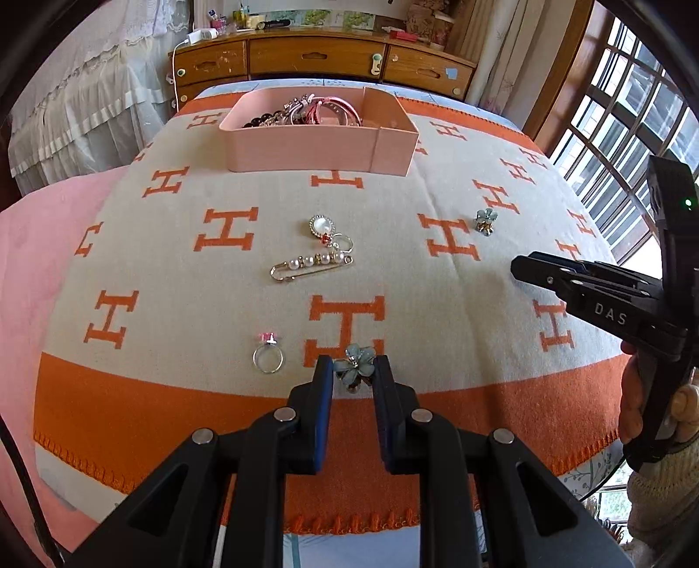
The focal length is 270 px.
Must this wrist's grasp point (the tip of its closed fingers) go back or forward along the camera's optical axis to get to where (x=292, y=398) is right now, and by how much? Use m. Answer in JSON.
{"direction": "back", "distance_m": 0.044}

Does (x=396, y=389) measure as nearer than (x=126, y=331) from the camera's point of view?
Yes

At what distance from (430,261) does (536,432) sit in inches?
5.79

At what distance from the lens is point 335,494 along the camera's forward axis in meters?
0.11

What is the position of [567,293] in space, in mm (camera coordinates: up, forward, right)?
(2, 121, 131)

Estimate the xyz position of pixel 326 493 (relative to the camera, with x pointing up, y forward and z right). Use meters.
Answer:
(-0.100, 0.110, -0.011)

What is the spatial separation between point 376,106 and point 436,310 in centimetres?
26.4

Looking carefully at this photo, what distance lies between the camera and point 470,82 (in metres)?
0.70

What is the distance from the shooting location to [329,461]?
0.392 ft

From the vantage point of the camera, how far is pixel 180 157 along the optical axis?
0.755 feet

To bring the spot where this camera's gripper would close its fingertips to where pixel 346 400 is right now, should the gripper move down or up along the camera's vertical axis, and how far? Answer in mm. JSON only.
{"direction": "down", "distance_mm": 21}

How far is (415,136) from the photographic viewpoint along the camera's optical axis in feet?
0.65

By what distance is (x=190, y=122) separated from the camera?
0.27 metres

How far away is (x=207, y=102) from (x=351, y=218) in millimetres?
365

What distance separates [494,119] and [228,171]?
52.4 cm

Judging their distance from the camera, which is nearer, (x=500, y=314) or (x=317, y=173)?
(x=500, y=314)

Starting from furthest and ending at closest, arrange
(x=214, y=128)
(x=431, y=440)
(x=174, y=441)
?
1. (x=214, y=128)
2. (x=174, y=441)
3. (x=431, y=440)

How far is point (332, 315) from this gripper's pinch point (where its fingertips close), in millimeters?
39

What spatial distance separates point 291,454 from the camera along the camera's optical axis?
0.210 ft

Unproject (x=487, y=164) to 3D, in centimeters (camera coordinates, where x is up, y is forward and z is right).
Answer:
(17.0, 28.2, 18.0)

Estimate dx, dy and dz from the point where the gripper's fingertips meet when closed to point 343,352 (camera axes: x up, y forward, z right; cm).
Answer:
(0.3, 1.9, -0.2)

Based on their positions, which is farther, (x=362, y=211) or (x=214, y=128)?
(x=214, y=128)

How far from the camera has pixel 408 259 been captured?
0.19 metres

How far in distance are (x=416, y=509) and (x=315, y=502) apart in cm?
5.4

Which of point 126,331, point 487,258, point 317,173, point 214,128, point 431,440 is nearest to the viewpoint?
point 431,440

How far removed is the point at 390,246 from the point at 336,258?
43mm

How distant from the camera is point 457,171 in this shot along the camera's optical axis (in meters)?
0.26
